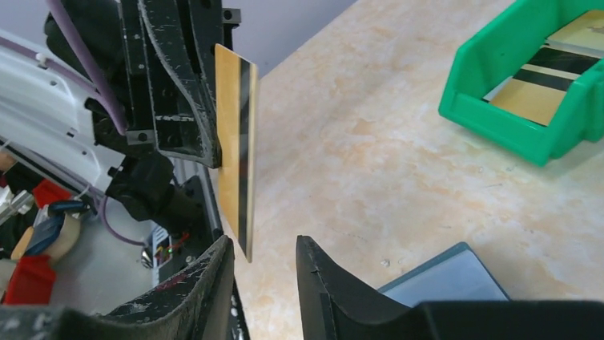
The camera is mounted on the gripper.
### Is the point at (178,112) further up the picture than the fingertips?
yes

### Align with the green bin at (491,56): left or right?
right

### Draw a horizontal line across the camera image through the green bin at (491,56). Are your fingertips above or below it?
below

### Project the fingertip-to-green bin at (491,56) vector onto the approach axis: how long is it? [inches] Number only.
9.5

